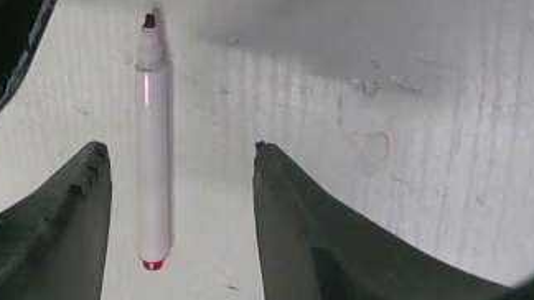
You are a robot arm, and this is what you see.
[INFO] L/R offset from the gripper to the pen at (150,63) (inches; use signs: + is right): -0.4
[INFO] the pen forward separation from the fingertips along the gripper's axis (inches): 1.6
